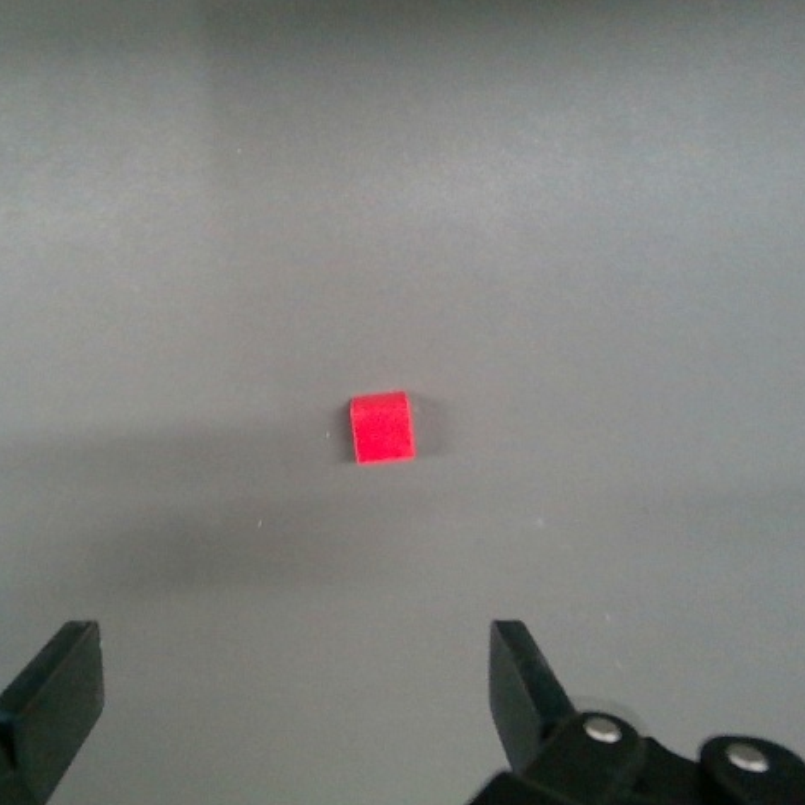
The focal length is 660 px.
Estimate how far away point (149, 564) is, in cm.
46.5
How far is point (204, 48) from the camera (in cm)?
39.2
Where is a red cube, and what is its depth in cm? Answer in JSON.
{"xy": [383, 438], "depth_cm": 40.8}
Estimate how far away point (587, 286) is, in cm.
40.9
